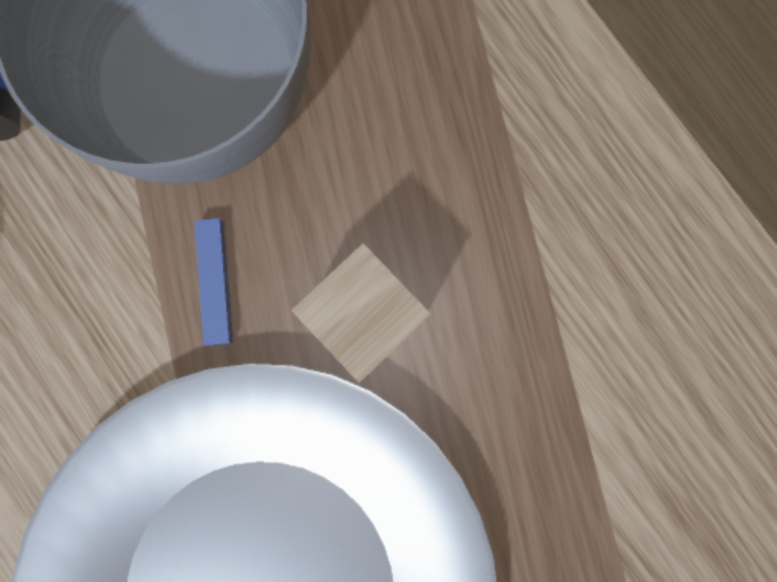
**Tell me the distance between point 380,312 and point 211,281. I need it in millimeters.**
About 100 mm

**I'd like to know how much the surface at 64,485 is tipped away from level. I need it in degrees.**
About 13 degrees

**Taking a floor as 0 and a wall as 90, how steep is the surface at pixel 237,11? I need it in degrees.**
About 0 degrees

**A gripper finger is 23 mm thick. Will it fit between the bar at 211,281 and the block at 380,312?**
Yep

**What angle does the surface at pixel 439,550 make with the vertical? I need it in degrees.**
About 76 degrees

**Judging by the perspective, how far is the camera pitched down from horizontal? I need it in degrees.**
About 85 degrees

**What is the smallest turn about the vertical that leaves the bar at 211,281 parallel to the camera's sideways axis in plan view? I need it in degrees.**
About 84 degrees

